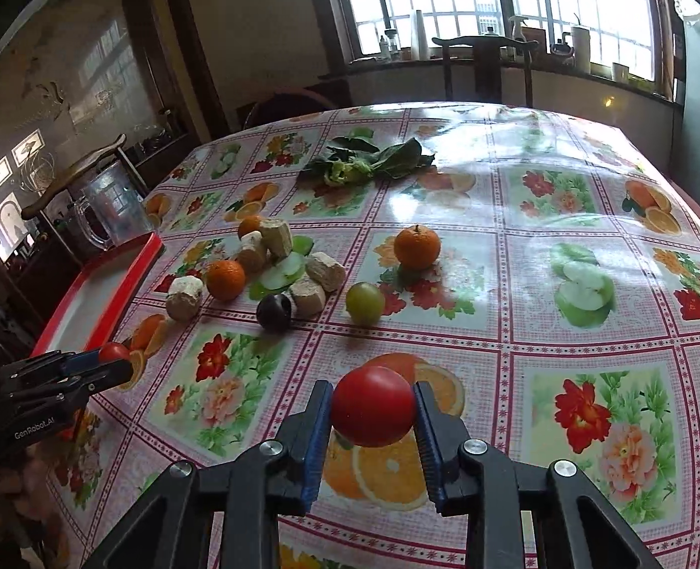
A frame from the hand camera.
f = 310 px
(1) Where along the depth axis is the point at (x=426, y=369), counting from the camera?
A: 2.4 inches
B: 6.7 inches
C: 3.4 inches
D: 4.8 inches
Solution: B
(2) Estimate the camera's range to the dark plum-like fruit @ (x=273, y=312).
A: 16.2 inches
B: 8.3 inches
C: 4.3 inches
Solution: B
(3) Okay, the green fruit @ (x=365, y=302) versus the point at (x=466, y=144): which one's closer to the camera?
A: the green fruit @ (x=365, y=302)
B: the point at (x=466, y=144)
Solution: A
